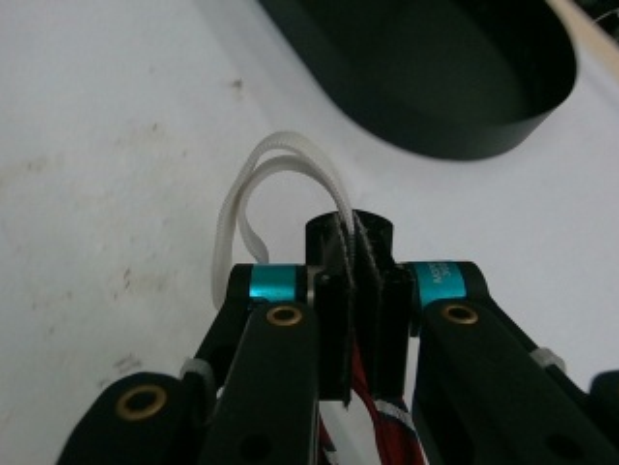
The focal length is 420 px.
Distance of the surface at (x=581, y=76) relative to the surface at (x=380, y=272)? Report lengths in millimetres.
They're about 286 millimetres apart.

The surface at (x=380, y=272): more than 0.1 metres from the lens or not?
Nope.

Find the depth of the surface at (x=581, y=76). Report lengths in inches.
About 11.2 inches from the camera.

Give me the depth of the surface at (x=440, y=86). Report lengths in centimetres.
25.0 centimetres, roughly.

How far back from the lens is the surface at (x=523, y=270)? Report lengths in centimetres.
Its depth is about 20.4 centimetres.

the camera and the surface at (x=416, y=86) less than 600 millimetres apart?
Yep.

